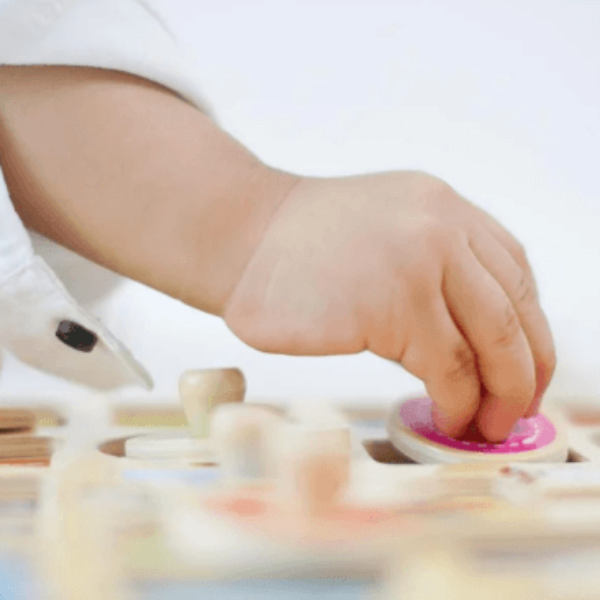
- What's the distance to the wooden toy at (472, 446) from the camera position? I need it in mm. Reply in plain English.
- The camera is 412 mm from the wooden toy at (472, 446).
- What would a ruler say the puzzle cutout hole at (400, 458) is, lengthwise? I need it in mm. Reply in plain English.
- Best guess, 66 mm.
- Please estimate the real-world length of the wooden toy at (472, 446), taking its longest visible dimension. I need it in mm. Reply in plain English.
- Roughly 51 mm.
